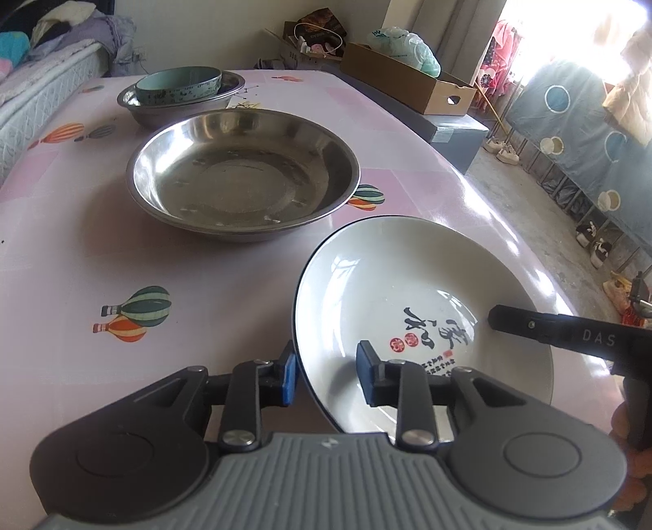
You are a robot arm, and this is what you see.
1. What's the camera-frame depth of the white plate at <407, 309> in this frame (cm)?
19.6 cm
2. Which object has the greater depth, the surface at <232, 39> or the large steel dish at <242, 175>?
the surface at <232, 39>
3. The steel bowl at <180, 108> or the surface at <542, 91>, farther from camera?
the surface at <542, 91>
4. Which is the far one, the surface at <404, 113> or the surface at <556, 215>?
the surface at <556, 215>
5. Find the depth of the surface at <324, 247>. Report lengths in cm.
17.6 cm
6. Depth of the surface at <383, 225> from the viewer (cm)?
20.2 cm
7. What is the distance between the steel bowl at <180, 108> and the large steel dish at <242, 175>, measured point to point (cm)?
12.1 cm
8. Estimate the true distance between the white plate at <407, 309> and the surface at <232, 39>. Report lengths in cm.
188.9 cm
